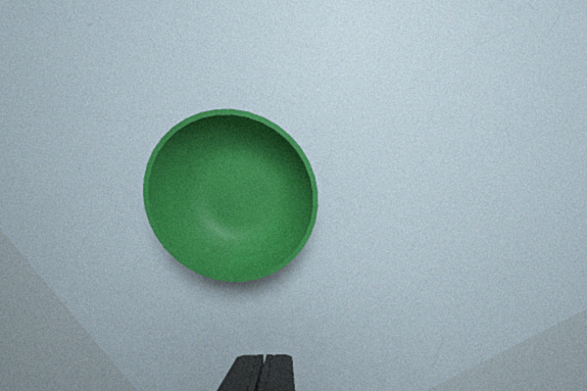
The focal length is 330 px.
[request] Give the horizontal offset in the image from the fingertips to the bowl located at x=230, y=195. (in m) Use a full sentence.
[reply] The left/right gap between the gripper fingers and the bowl located at x=230, y=195 measures 0.041 m left.
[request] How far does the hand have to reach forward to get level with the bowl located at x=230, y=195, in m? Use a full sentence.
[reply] The gripper's remaining advance to be level with the bowl located at x=230, y=195 is 0.122 m.
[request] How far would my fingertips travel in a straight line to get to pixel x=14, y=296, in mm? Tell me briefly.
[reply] The separation between the fingertips and pixel x=14, y=296 measures 239 mm.
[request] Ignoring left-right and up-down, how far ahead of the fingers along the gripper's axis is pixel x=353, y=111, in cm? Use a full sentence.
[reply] Counting only the direction the gripper points, pixel x=353, y=111 is ahead of the jaw tips by 12.7 cm.
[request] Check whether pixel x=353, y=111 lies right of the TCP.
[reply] yes
